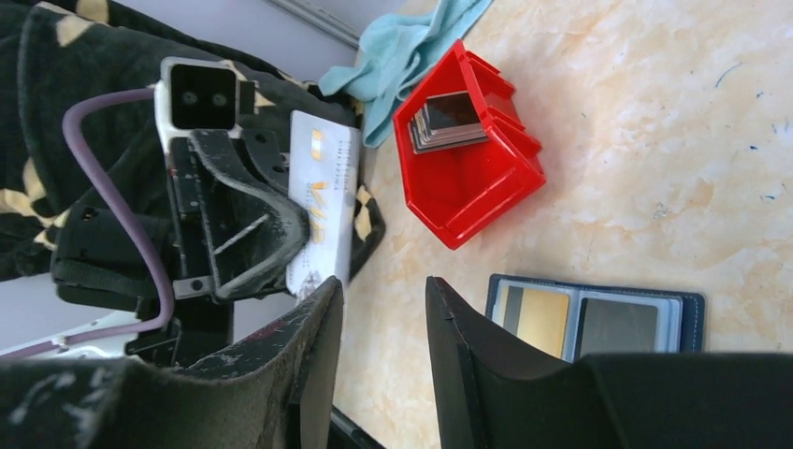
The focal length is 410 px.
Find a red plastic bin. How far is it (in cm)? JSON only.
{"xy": [467, 181], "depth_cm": 46.3}
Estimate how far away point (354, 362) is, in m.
0.563
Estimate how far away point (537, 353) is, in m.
0.079
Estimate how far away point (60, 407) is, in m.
0.031
